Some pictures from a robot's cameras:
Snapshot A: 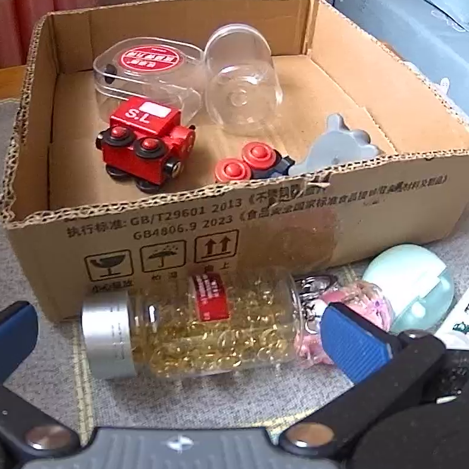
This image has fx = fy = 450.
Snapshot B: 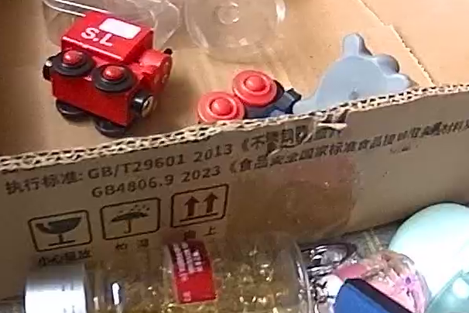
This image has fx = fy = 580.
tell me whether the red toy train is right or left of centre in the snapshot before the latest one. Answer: left
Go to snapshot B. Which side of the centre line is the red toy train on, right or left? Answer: left
